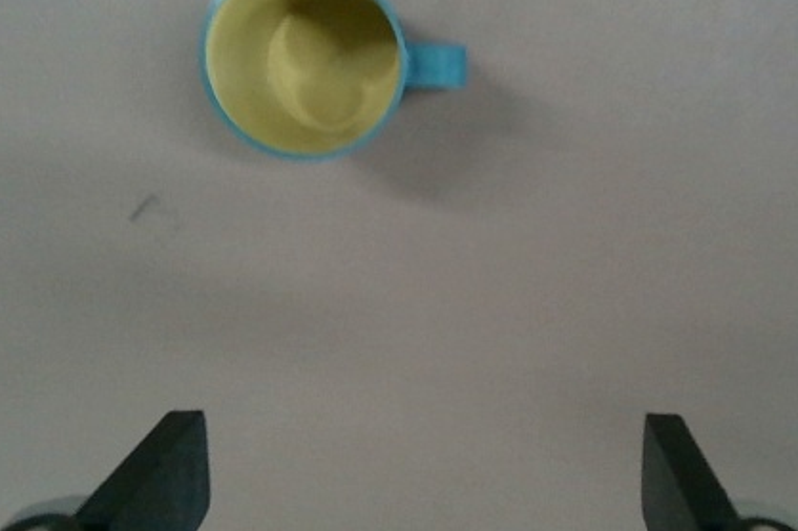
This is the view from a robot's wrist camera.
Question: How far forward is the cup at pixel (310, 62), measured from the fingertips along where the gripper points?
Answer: About 23.7 cm, forward only.

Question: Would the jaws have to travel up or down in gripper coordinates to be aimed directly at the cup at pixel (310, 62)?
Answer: Move up.

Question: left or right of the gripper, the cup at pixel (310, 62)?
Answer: Pretty sure it's left.

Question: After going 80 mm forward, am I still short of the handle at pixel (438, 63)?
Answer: yes

